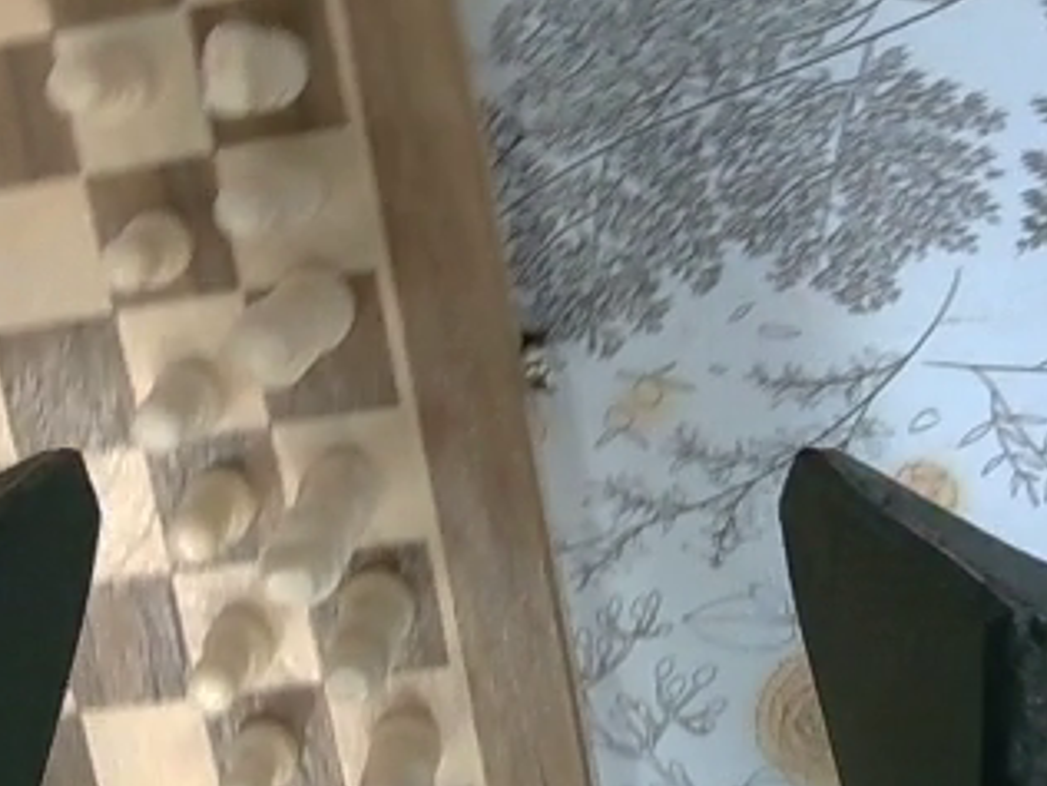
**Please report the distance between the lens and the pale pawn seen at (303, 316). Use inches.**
10 in

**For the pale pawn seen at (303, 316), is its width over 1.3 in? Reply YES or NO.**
NO

